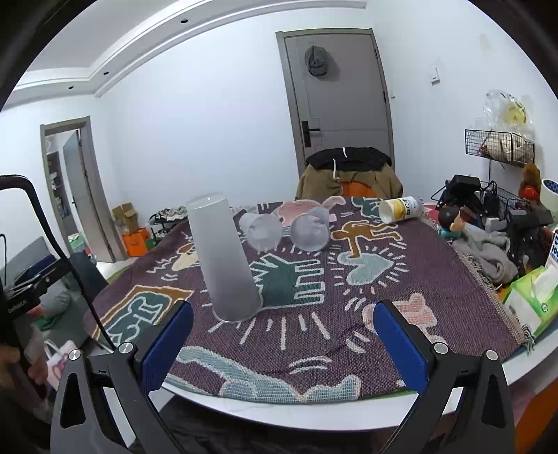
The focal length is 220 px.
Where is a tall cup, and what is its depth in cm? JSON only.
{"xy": [223, 258], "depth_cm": 27.7}
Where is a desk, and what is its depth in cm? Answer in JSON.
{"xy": [314, 414], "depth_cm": 17.0}
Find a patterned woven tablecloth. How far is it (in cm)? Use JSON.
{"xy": [314, 314], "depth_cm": 29.9}
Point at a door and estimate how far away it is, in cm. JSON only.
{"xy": [344, 94], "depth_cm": 147.3}
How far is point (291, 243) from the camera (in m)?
0.512
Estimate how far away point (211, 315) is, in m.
0.325
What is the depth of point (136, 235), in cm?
224.8
